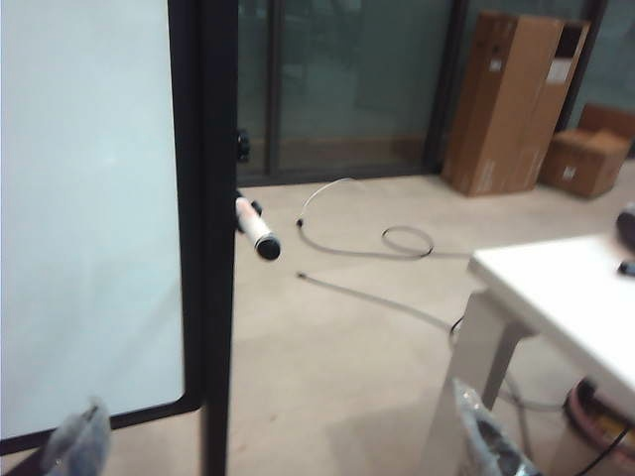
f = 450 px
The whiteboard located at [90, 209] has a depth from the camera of 28.4 cm.
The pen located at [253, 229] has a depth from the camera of 29.3 cm.
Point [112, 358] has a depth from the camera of 34.0 cm.
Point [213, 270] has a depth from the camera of 32.3 cm.
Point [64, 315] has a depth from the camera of 31.0 cm.
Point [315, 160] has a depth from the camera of 256.8 cm.
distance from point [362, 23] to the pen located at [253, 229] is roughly 230.1 cm
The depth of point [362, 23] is 230.8 cm.
